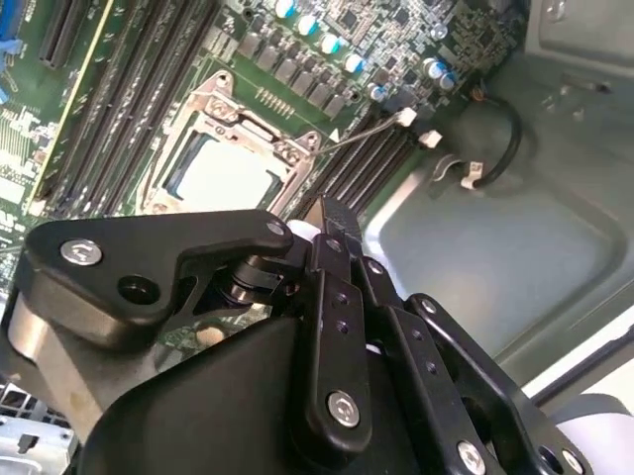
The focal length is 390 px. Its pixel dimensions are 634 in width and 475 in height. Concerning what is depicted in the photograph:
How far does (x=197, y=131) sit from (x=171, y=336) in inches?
6.31

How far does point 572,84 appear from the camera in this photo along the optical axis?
151 millimetres

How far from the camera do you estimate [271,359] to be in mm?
76

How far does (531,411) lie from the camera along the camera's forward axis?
9.2cm

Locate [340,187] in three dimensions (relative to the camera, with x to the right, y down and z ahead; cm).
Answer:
(1.4, -3.0, 23.5)

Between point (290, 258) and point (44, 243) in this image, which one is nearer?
point (44, 243)

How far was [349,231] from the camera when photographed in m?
0.146

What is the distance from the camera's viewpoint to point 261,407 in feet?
0.214

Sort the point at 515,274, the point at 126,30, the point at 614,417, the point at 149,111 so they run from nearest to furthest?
the point at 515,274 → the point at 126,30 → the point at 149,111 → the point at 614,417

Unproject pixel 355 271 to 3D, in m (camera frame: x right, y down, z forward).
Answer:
(0.013, 0.011, 0.129)

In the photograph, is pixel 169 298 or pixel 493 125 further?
pixel 493 125

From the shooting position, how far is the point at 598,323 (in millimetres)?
113

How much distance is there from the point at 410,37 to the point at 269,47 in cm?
7.2

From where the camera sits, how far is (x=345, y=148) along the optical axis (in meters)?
0.222

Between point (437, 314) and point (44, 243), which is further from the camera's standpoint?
point (437, 314)

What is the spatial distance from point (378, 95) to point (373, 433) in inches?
6.84

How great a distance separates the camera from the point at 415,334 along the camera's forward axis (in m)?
0.094

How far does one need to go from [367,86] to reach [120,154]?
13.6 cm

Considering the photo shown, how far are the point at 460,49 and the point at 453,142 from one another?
0.156 feet

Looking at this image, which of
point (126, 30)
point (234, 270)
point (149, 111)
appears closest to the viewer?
point (234, 270)

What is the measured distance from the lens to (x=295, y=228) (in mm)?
131

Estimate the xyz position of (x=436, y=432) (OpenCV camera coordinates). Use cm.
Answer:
(2.1, 3.4, 6.8)

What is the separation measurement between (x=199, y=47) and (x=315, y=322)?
16.1 cm
